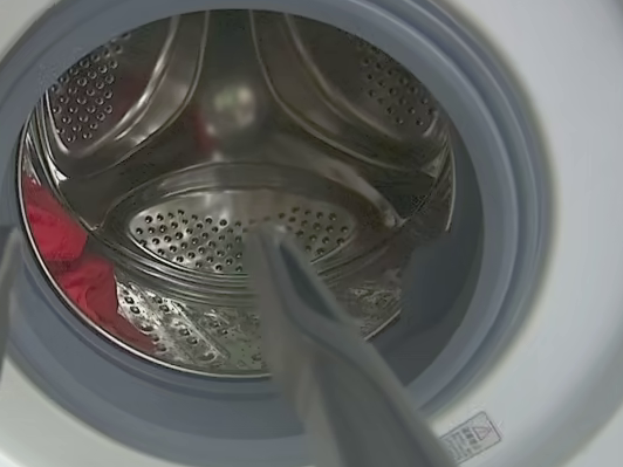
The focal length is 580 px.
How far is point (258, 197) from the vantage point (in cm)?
75.0

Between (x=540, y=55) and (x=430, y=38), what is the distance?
0.053 metres

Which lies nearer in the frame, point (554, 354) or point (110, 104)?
point (554, 354)

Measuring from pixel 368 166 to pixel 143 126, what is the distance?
0.278 m

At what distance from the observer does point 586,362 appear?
394 millimetres

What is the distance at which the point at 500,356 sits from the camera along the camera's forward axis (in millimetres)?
394

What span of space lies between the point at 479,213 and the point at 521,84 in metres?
0.072

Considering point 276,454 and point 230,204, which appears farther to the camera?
point 230,204

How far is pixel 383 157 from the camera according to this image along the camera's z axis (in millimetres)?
731

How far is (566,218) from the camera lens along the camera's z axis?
1.169ft

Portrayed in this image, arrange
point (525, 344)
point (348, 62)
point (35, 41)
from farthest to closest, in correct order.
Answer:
point (348, 62)
point (525, 344)
point (35, 41)

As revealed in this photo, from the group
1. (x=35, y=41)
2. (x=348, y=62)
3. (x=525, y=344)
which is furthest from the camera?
(x=348, y=62)

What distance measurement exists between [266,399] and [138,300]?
1.097ft

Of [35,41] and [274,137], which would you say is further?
[274,137]

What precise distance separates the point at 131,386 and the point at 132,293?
12.53 inches

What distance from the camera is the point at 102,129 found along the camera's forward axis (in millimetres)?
697

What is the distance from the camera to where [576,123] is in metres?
0.334

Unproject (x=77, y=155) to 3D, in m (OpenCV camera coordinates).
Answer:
(-0.299, -0.102, 0.709)

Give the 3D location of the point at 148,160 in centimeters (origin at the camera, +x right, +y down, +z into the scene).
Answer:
(-20.5, -9.2, 71.7)

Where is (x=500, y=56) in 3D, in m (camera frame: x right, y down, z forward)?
(0.090, -0.088, 0.317)

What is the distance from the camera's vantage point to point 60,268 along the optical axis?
1.584 ft

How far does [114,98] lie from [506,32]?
1.641ft

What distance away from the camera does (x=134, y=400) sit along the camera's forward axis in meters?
0.414
